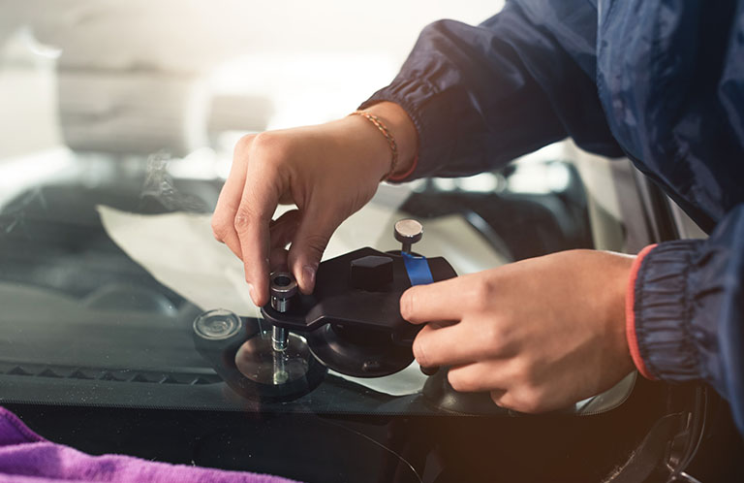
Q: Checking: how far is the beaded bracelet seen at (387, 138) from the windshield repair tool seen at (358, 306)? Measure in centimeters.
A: about 16.1 centimetres
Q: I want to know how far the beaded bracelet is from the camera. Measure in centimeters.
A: about 68.7 centimetres
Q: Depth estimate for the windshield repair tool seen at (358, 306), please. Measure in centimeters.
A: about 57.4 centimetres
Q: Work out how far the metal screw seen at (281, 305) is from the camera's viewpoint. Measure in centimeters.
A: about 58.2 centimetres
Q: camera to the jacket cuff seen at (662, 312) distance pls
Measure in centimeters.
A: about 51.7 centimetres
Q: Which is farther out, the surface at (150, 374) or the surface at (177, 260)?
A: the surface at (177, 260)
